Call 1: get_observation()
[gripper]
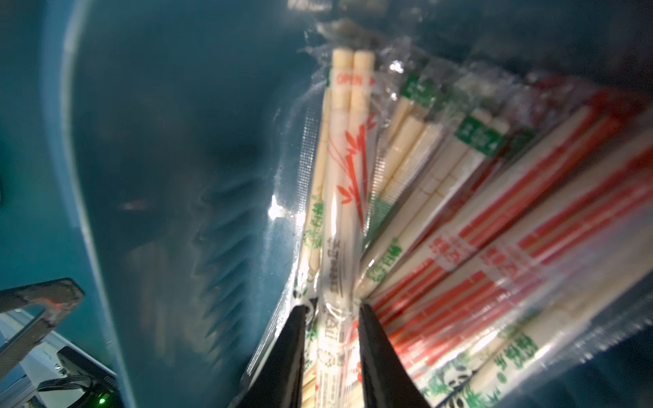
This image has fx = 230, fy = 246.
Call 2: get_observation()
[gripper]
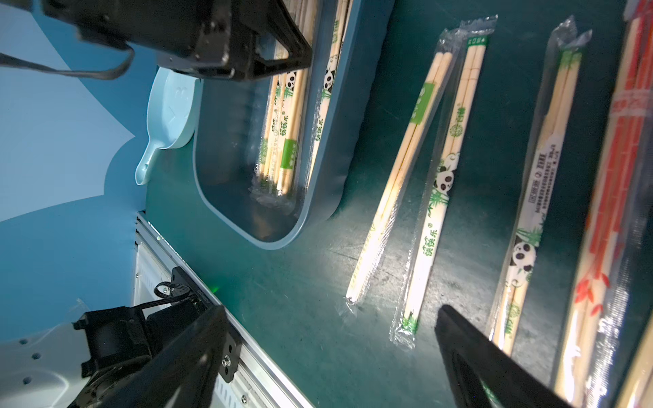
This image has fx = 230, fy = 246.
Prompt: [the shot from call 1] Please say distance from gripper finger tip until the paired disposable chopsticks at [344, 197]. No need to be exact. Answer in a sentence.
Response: The gap between the jaw tips and the paired disposable chopsticks at [344, 197] is about 6 cm.

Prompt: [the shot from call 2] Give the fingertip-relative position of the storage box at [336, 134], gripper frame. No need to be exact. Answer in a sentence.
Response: Seen from the gripper's frame, the fingertips reach the storage box at [336, 134] by moving 1 cm to the right, 5 cm up and 9 cm forward.

